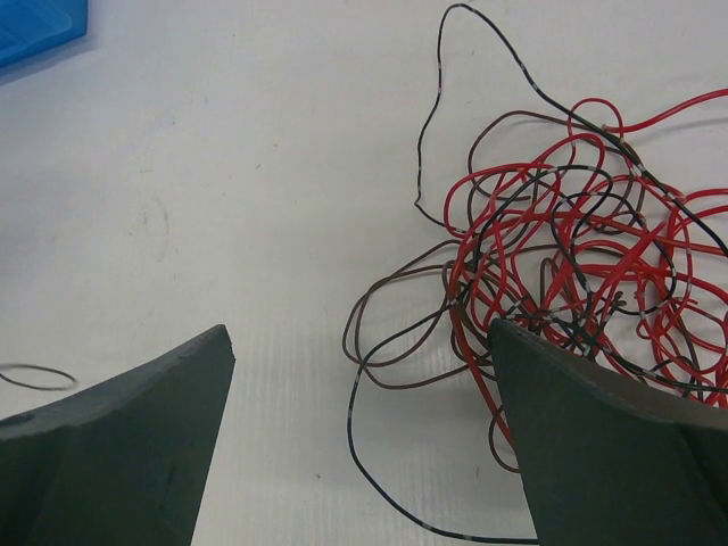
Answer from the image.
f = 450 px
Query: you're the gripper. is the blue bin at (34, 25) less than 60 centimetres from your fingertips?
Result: Yep.
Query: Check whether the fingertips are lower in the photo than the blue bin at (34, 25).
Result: Yep.
